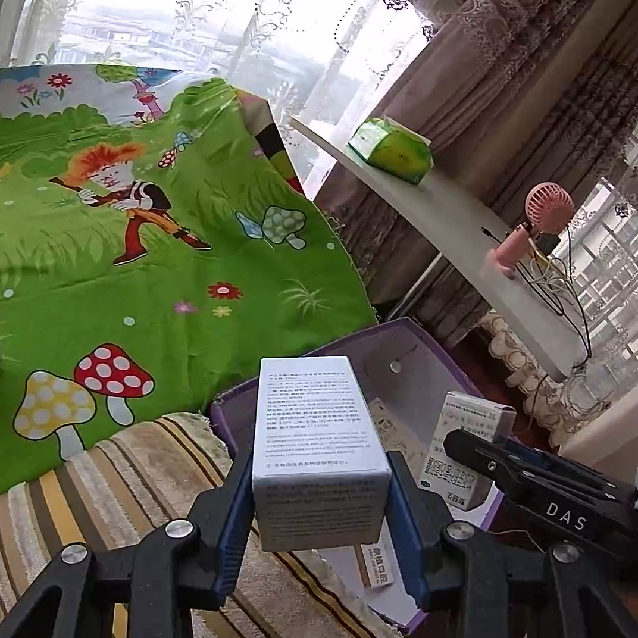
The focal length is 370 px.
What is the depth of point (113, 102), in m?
0.414
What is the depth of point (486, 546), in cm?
7.0
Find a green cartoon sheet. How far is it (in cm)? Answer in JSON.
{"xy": [140, 251], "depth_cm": 33.5}
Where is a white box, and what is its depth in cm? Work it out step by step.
Location: (322, 468)
Endpoints: (253, 455), (384, 452)
Span in pixels = sqrt((384 - 253)^2 + (455 - 452)^2) = 131 px
Physical span: about 4.0 cm
Distance = focal length * physical span / span in pixels = 370 * 4.0 / 131 = 11.3 cm
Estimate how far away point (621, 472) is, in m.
1.024
